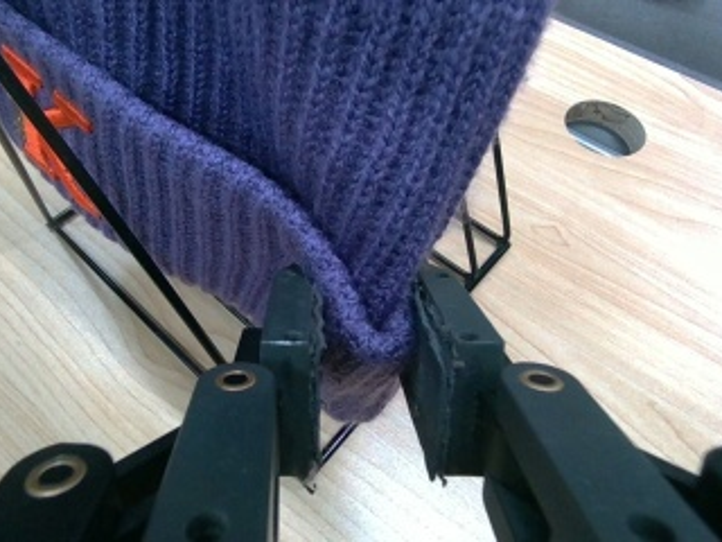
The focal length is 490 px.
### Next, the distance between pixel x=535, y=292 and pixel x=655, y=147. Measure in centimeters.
13.9

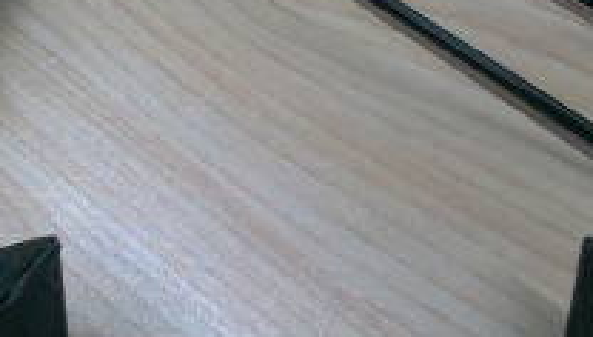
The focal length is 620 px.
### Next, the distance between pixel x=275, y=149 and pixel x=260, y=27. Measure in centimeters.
3.4

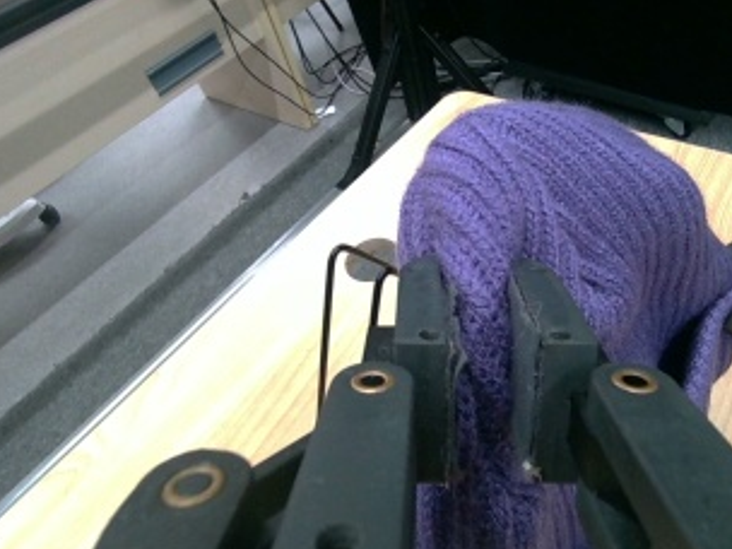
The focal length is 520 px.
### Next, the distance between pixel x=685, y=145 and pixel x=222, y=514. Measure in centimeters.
51.1

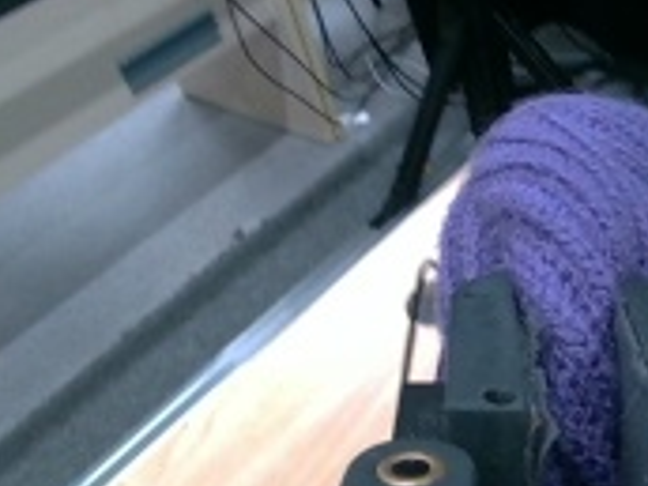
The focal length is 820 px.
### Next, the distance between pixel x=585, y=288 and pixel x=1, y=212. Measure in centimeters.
208.0

